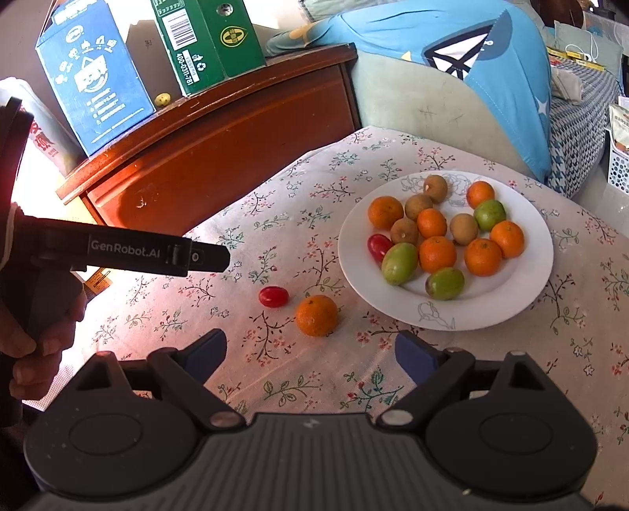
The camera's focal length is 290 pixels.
depth from camera for pixel 330,78
[a] 0.678 m
[b] 0.403 m
[c] 1.142 m
[d] 0.239 m
-> [b] 0.403 m
distance camera pixel 500,260
[a] 0.314 m
[b] 0.194 m
-> [b] 0.194 m
Figure out whether pixel 513,83 or pixel 251,115 is nearer the camera.
[a] pixel 513,83
[b] pixel 251,115
-> [a] pixel 513,83
Would you say pixel 126,146 is behind pixel 449,37, depth-wise, from the camera's view?
[a] Yes
[b] No
-> [a] Yes
What's the depth to pixel 156,189?
[a] 0.076 m
[b] 0.358 m
[c] 0.165 m
[d] 0.778 m
-> [b] 0.358 m
Any idea how far pixel 251,115 is from pixel 156,189?
[a] 0.243 m
[b] 0.169 m
-> [b] 0.169 m
